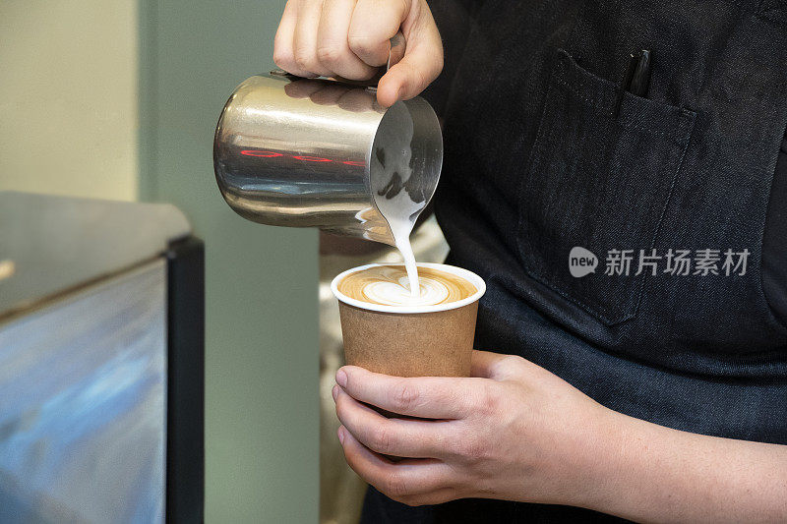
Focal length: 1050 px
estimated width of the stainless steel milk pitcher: 8 cm
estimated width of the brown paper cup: 7 cm
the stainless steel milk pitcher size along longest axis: 12 cm
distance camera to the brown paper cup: 57 cm
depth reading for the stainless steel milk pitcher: 56 cm
